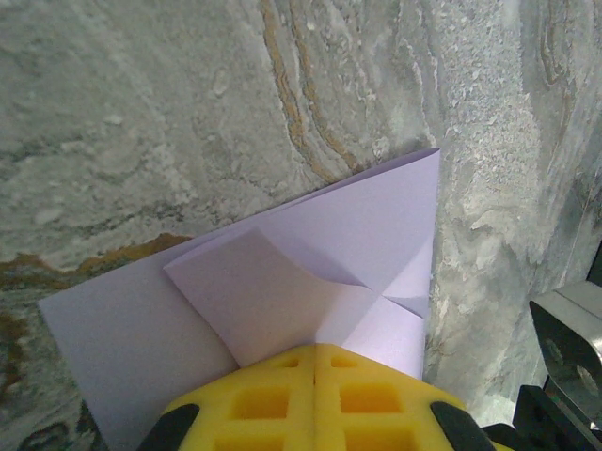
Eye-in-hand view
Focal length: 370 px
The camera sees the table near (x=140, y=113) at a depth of 53 mm.
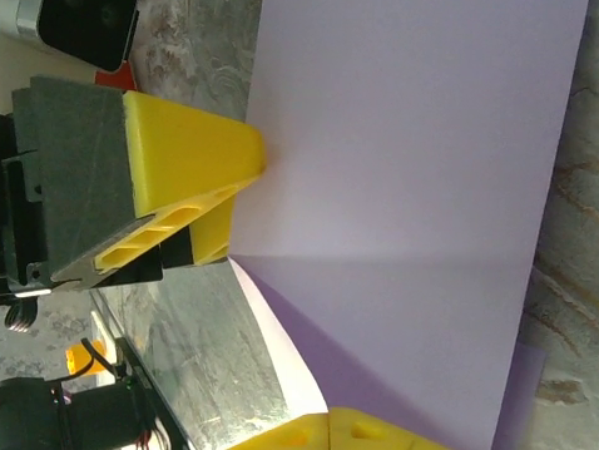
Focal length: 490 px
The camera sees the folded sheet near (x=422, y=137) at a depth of 133 mm.
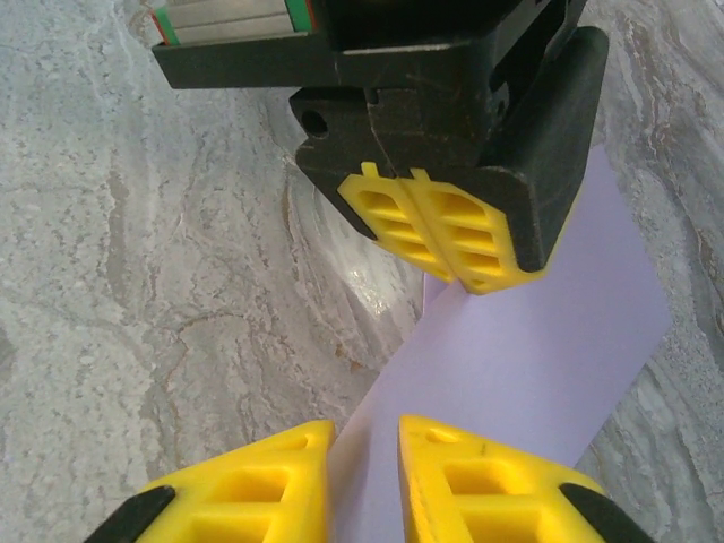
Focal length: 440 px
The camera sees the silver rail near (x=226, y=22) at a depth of 75 mm.
